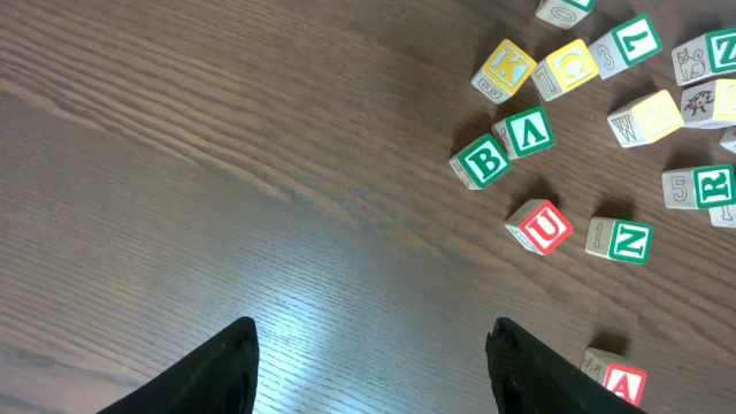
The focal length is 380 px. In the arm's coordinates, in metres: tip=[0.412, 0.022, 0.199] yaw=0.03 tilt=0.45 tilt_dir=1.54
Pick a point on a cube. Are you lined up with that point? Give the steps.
Cube: pixel (537, 224)
Spot straight below the gripper: (362, 248)
Gap right in the image ≈ 0.127 m
Gap up in the image ≈ 0.021 m
Image right, in the arm's axes = (cos(yaw), sin(yaw)) = (cos(0.03), sin(0.03)) = (1.000, 0.030)
Image up, in the arm's axes = (-sin(yaw), cos(yaw)) = (-0.030, 1.000)
Move = gap right × image right + gap up × image up = 0.127 × (1.000, 0.030) + 0.021 × (-0.030, 1.000) = (0.126, 0.025) m
Target = tip + move = (0.412, 0.022) + (0.126, 0.025) = (0.538, 0.047) m
Distance to move = √(0.126² + 0.025²) = 0.128 m
Lined up (within 0.02 m)? 0.128 ≥ 0.02, so no
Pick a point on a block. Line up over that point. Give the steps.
Block: pixel (499, 78)
Spot straight below the gripper: (362, 248)
Gap right in the image ≈ 0.098 m
Gap up in the image ≈ 0.126 m
Image right, in the arm's axes = (cos(yaw), sin(yaw)) = (cos(0.03), sin(0.03)) = (1.000, 0.030)
Image up, in the arm's axes = (-sin(yaw), cos(yaw)) = (-0.030, 1.000)
Move = gap right × image right + gap up × image up = 0.098 × (1.000, 0.030) + 0.126 × (-0.030, 1.000) = (0.094, 0.129) m
Target = tip + move = (0.412, 0.022) + (0.094, 0.129) = (0.506, 0.151) m
Distance to move = √(0.094² + 0.129²) = 0.160 m
Already lined up (within 0.02 m)? 0.160 ≥ 0.02, so no
